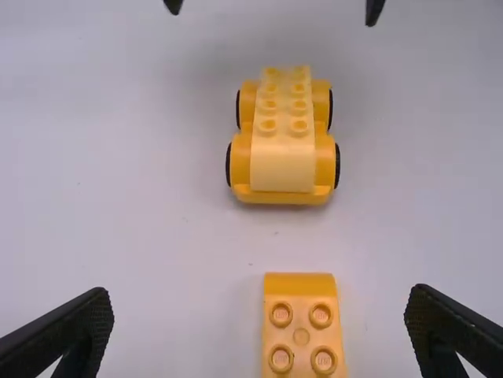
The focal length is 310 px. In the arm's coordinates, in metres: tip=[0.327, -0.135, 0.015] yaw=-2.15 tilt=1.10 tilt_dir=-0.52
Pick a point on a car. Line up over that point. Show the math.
Car: at (283, 150)
Where the gripper would land: (270, 328)
Error right in the image ≈ 0.010 m
Error up in the image ≈ 0.076 m
Image right, in the arm's axes = (cos(yaw), sin(yaw)) = (cos(-2.15), sin(-2.15)) = (-0.547, -0.837)
Image up, in the arm's axes = (-sin(yaw), cos(yaw)) = (0.837, -0.547)
Move = error right * image right + error up * image up = 0.010 * (-0.547, -0.837) + 0.076 * (0.837, -0.547) = (0.058, -0.050) m
New position = tip + move = (0.327, -0.135) + (0.058, -0.050) = (0.385, -0.185) m
Length of the move = sqrt(0.058^2 + (-0.050)^2) = 0.077 m
Lined up before the move (within 0.02 m)? 0.077 >= 0.02, so no
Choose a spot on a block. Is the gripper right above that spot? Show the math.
Block: at (302, 326)
Where the gripper would land: (270, 328)
Error right in the image ≈ 0.013 m
Error up in the image ≈ 0.000 m
Image right, in the arm's axes = (cos(yaw), sin(yaw)) = (cos(-2.15), sin(-2.15)) = (-0.547, -0.837)
Image up, in the arm's axes = (-sin(yaw), cos(yaw)) = (0.837, -0.547)
Move = error right * image right + error up * image up = 0.013 * (-0.547, -0.837) + 0.000 * (0.837, -0.547) = (-0.007, -0.011) m
New position = tip + move = (0.327, -0.135) + (-0.007, -0.011) = (0.320, -0.146) m
Length of the move = sqrt((-0.007)^2 + (-0.011)^2) = 0.013 m
Lined up (within 0.02 m)? 0.013 < 0.02, so yes
